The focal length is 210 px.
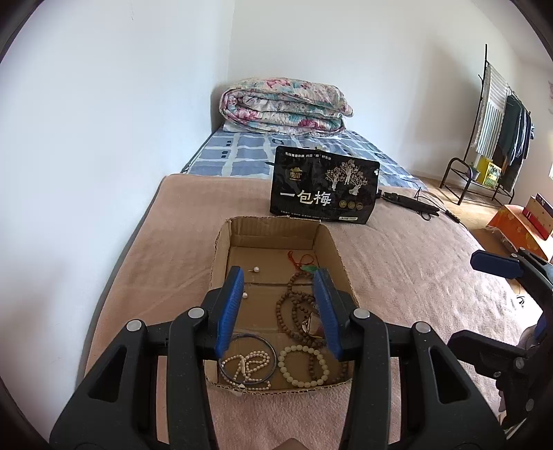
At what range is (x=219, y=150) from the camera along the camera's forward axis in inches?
33.25

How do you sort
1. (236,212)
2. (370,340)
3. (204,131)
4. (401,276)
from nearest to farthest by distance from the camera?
(370,340), (401,276), (236,212), (204,131)

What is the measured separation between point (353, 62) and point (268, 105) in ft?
2.942

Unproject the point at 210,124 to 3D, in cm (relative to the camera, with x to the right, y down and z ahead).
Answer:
(-35.2, -49.5, 100.9)

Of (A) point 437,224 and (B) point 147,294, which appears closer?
(B) point 147,294

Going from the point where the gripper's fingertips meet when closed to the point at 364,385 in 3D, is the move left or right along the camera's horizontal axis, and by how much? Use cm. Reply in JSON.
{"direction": "right", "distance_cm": 2.6}

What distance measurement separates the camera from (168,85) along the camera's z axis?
44.4 cm

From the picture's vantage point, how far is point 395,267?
1.222 ft

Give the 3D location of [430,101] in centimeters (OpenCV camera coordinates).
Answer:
(144.3, -109.6, 139.4)

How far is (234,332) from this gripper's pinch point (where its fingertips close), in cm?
17.1

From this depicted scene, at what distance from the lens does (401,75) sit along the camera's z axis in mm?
1279

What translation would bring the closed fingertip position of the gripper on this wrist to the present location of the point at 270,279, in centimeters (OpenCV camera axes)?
(-1.1, 6.0, 19.2)

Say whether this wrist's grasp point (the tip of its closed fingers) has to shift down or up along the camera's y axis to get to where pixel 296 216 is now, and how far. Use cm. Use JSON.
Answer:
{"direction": "up", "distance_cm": 3.8}

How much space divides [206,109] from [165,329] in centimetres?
104.3

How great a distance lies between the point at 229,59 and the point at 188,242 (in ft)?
4.760

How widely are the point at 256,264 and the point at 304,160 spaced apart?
23.0cm

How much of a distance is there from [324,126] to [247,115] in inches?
17.06

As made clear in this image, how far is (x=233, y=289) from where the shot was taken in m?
0.099

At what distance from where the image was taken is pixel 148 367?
0.177ft

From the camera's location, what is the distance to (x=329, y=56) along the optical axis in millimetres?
1218

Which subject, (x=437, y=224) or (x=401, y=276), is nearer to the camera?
(x=401, y=276)

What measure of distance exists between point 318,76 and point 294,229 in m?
1.463

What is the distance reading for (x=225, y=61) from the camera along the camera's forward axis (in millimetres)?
1108

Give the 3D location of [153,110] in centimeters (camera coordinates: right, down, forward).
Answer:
(-29.6, -25.7, 40.1)

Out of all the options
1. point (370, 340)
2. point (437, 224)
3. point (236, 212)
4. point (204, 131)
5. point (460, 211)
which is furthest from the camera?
point (460, 211)

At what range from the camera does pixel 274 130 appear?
1.100 meters

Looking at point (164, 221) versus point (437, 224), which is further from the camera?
point (437, 224)
